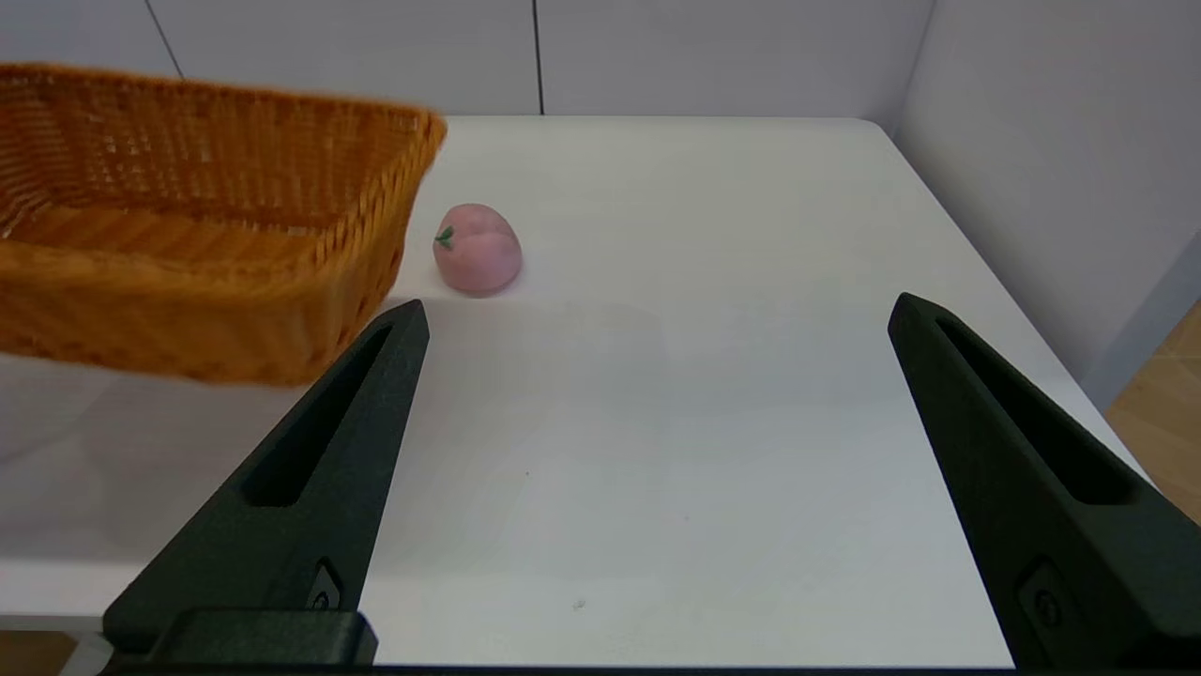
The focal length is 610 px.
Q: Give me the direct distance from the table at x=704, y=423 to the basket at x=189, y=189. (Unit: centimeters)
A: 36.3 centimetres
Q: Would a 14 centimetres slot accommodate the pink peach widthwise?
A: yes
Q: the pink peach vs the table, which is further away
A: the pink peach
